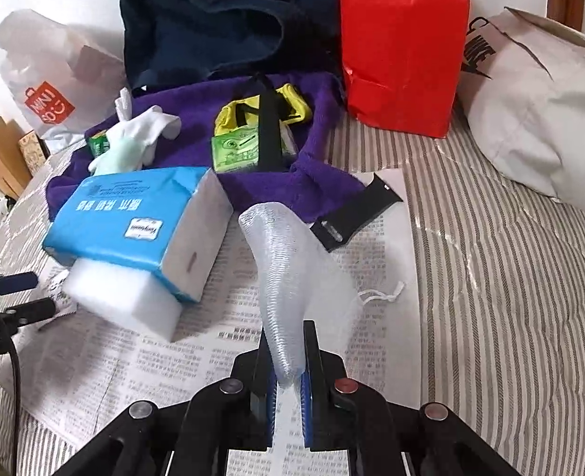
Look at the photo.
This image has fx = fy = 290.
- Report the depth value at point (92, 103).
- roughly 15.5 in
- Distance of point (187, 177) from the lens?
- roughly 7.6 in
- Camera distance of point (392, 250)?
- roughly 7.8 in
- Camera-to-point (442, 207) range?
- roughly 8.6 in
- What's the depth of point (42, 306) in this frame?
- roughly 6.9 in
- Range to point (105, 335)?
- roughly 7.4 in
